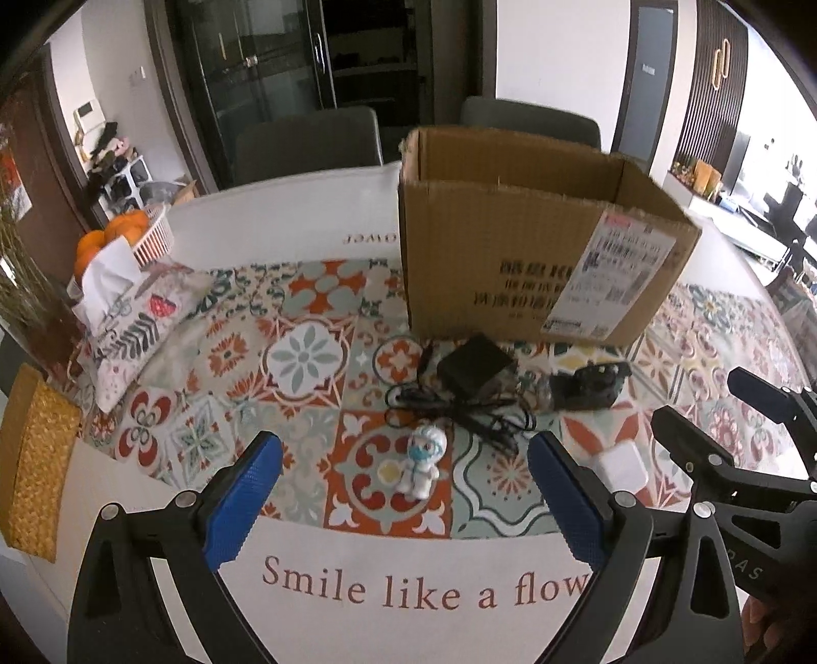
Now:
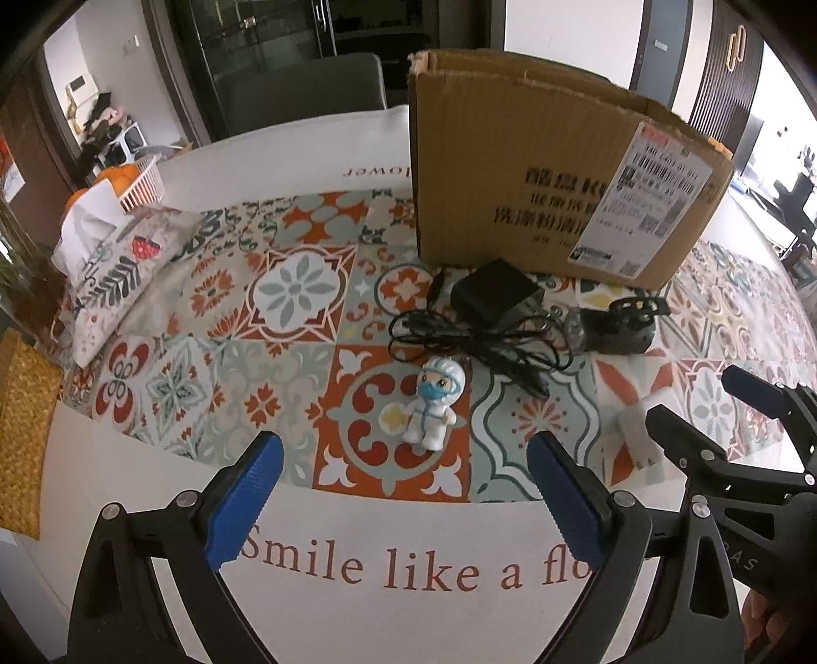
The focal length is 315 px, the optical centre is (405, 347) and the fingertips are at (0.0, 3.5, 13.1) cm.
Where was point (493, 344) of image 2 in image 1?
[471, 412]
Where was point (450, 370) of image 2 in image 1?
[434, 436]
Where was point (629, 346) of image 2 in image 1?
[595, 403]
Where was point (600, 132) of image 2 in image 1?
[566, 226]
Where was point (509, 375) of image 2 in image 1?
[485, 436]
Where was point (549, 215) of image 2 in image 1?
[522, 296]
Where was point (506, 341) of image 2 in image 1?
[482, 409]
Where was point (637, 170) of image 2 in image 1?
[600, 253]
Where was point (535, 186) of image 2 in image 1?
[508, 274]
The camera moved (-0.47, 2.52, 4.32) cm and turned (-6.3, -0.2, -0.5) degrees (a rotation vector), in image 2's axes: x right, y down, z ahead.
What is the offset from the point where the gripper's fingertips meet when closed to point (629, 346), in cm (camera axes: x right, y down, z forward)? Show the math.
Match in image 1: (595, 403)
Lens distortion: too large to triangulate
Estimated depth ≈ 19.1 cm
Right of the camera ≈ 16.8 cm
Down from the camera ≈ -0.1 cm
From the fingertips = (right, down, depth) - fingertips = (16.8, -0.1, 19.1) - (0.0, 3.5, 13.1) = (16.8, -3.6, 6.0) cm
Would closing now pinch that exact spot? no
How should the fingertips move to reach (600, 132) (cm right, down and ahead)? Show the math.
Match in image 1: (566, 226)
Lens distortion: too large to triangulate
Estimated depth ≈ 12.1 cm
Right of the camera ≈ 11.1 cm
Down from the camera ≈ -12.2 cm
From the fingertips = (right, down, depth) - fingertips = (11.1, -12.2, 12.1) - (0.0, 3.5, 13.1) = (11.1, -15.7, -1.0) cm
Would closing now pinch that exact spot? no
